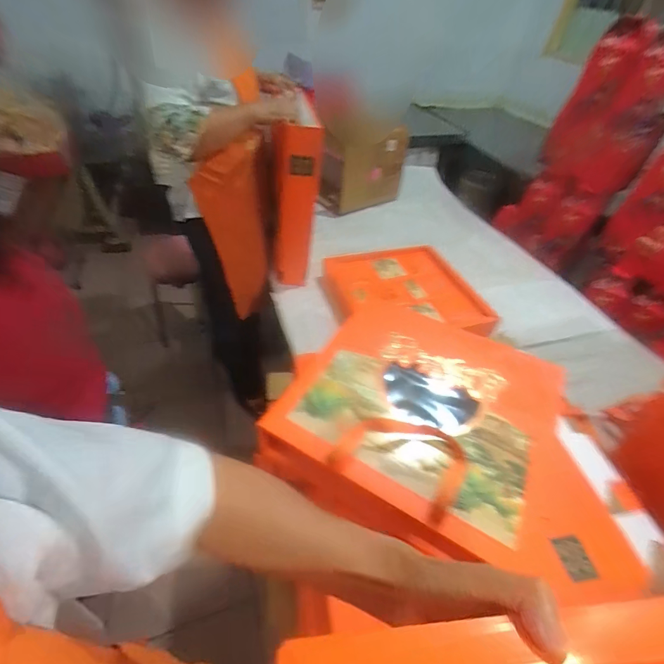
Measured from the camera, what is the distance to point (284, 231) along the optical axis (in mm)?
1114

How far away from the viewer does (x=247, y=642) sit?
3.298ft

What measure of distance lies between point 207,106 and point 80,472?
35.14 inches

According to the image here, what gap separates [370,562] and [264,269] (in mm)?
1041

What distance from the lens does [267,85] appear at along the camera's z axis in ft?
3.42

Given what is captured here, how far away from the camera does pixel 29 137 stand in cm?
160.2

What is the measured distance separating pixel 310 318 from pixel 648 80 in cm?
147.1

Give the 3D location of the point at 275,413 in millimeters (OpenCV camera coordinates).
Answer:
(-92, 131, 587)

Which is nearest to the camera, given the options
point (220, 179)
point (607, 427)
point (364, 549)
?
point (364, 549)

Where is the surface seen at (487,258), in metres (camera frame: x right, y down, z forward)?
(0.591, -0.281, 1.384)

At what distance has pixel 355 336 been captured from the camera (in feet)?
2.43

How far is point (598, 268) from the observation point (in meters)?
1.61

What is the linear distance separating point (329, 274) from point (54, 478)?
3.650ft

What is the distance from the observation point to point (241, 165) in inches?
37.82

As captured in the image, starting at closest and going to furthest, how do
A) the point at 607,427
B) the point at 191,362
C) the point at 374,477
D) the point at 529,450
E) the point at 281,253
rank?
the point at 374,477
the point at 529,450
the point at 607,427
the point at 281,253
the point at 191,362

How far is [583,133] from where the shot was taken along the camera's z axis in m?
1.52

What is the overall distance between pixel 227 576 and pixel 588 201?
6.528 ft

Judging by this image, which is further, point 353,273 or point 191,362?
point 191,362

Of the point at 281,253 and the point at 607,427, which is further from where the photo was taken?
the point at 281,253

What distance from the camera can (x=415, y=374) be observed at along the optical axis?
26.68 inches

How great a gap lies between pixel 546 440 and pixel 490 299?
0.73 meters

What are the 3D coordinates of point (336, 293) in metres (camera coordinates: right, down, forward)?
(0.016, -0.130, 1.234)

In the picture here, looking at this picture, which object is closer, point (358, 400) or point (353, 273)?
point (358, 400)
